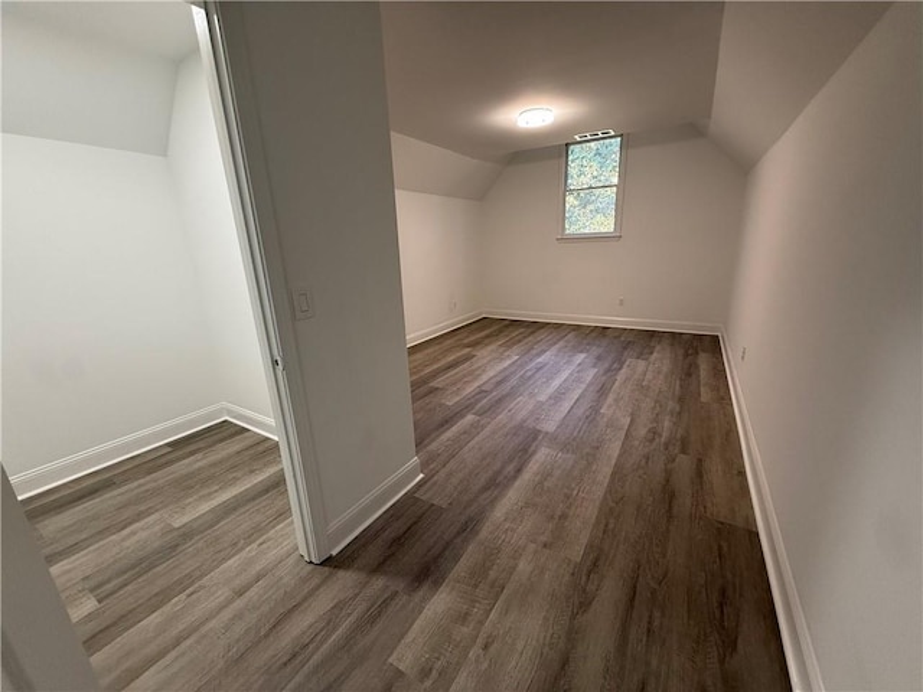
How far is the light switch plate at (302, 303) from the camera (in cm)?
135.0
